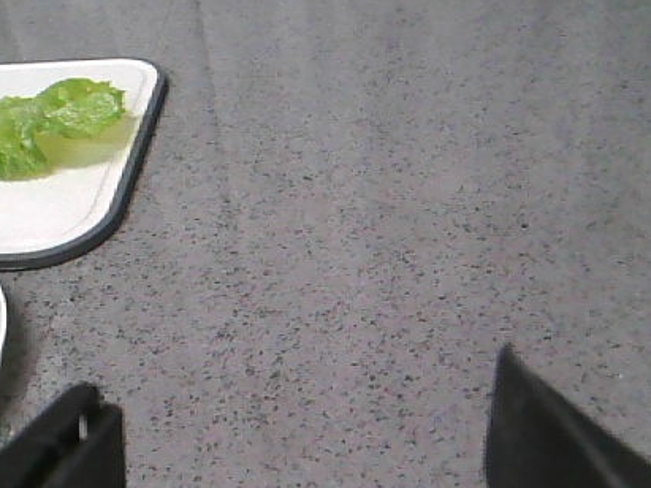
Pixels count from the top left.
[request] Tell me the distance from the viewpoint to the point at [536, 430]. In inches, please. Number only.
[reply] 3.8
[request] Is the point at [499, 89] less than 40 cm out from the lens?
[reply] No.
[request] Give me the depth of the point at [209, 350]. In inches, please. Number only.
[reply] 13.9
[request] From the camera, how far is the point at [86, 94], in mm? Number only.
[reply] 502
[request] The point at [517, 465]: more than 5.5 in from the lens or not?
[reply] No.
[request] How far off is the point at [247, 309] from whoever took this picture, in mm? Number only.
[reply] 372
